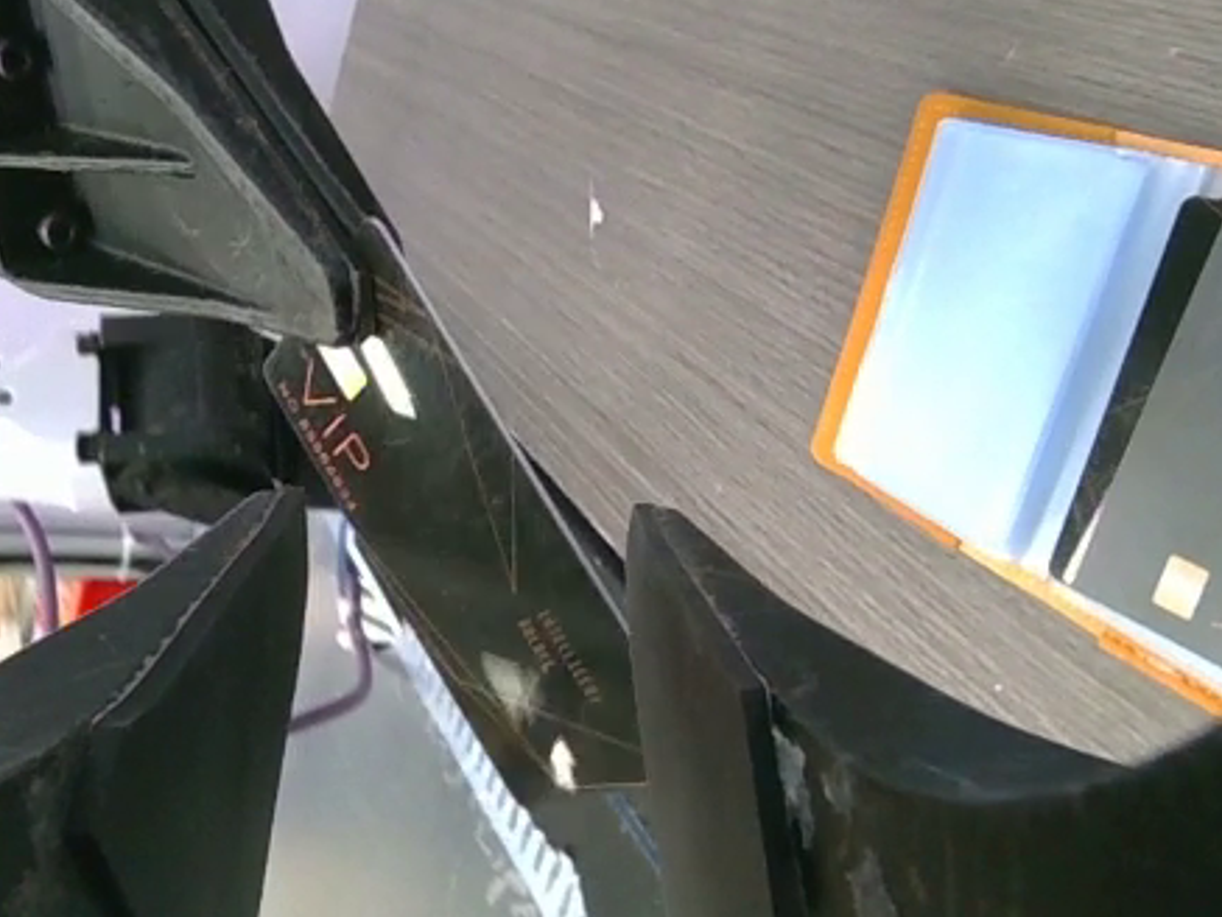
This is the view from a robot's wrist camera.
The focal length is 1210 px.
How far does the camera sit from the thin dark card @ column 493, row 582?
A. 17.1 cm B. 9.5 cm C. 5.3 cm
A
